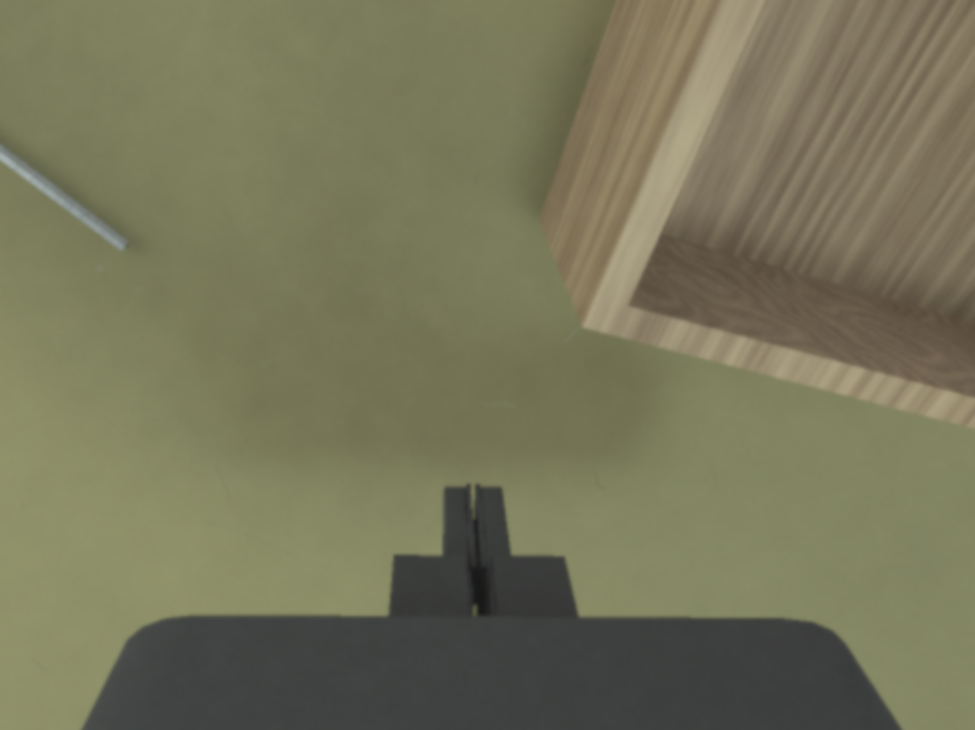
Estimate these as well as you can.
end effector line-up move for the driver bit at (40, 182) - left by 117 mm and up by 77 mm
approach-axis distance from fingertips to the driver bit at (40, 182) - 49 mm
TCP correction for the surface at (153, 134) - left by 85 mm and up by 89 mm
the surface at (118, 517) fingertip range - 146 mm
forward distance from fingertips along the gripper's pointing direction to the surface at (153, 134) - 52 mm
